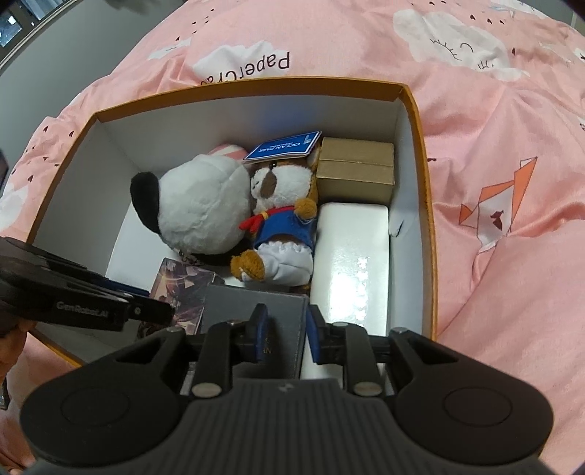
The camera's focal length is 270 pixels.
Does pixel (136,37) lie farther from the camera than pixel (218,72)? Format: JSON
=> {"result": true}
Work out how far pixel (325,142) is from pixel (483,287). I need it in millimeters. Format: JSON
=> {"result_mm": 162}
Q: distance between pixel (136,37) and pixel (218,72) in millimeters? Format: JSON
=> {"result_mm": 1548}
Estimate depth: pixel (298,15). I need it in millimeters. Format: JSON
=> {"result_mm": 269}
depth of pixel (325,142)
I need it in millimeters. Format: JSON
=> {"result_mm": 207}
Compared to pixel (483,287), how much farther from the lens is pixel (160,302) in millimeters? Format: JSON
=> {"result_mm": 31}
